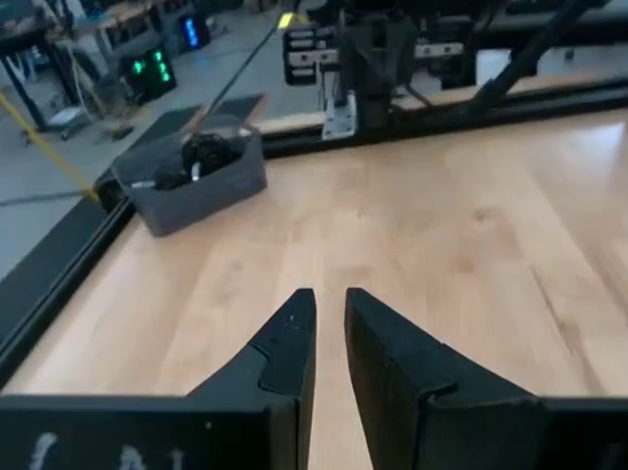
Pixel [422, 115] appears at a camera distance of 67 cm.
Ranking pixel [55, 57] and pixel [195, 244] by depth, the farther comes out as pixel [55, 57].
The camera's distance to pixel [590, 268] comes out to 38 cm.
The camera sees pixel [194, 196] at a depth of 55 cm.
Looking through the camera, pixel [152, 19] is about 506 cm away.
The segment joining pixel [350, 402] and pixel [422, 115] has a length of 49 cm.
